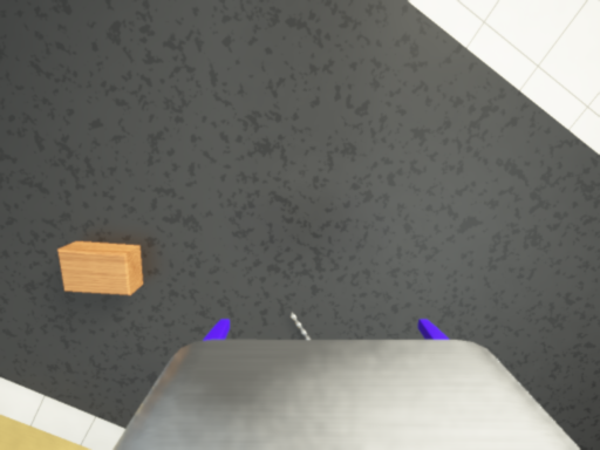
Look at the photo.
Input: how far should the hand go to the side and up or down to be in front of the block at (101, 267)
Output: left by 16 centimeters / up by 1 centimeter
Input: Is the spot at (573, 165) beyond where the jaws end up after a 13 centimeters advance along their pointing direction?
Output: no
Input: fingertips to the drill bit at (299, 326) under 20 centimeters?
Output: yes
Input: Along the tool's pointing axis, how far past the tip is the block at (101, 267)?
Output: 5 centimeters
Input: Using the camera on the wrist, should the hand be nudged up or down to point right at the spot at (593, 33)?
Output: up
Input: Measure the sideways offset of the spot at (593, 33) from the jaws.
Output: right by 19 centimeters
